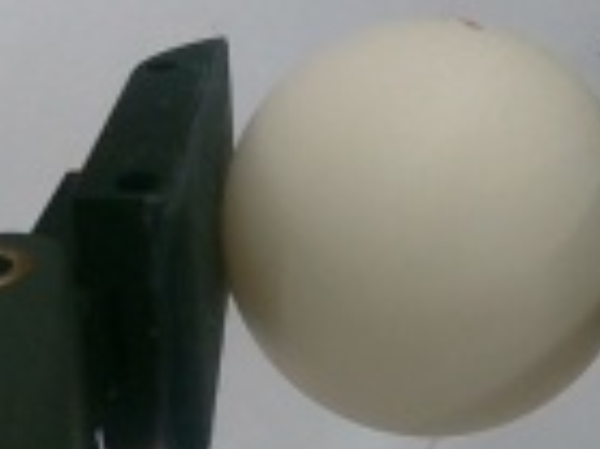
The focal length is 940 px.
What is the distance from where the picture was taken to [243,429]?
0.194 metres

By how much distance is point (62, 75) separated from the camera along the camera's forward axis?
0.246 m

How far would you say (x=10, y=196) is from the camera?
224 mm

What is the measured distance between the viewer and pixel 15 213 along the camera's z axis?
0.726ft

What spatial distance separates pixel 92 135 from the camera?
0.235 meters
